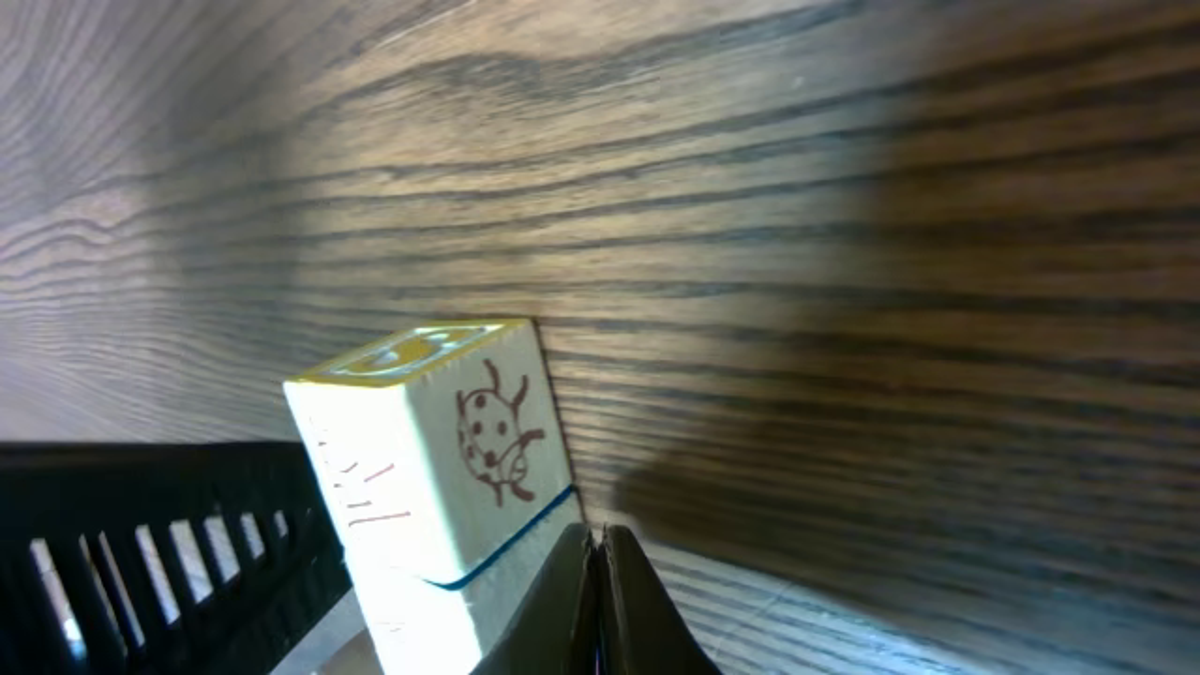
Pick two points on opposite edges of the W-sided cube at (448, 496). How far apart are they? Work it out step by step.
Real size ~ 3.8 cm
Opposite edges: (340, 535), (564, 455)
Size in pixels = sqrt((564 - 340)**2 + (535 - 455)**2) = 238 px
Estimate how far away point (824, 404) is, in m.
0.076
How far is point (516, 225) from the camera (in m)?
0.096
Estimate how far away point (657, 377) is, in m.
0.090
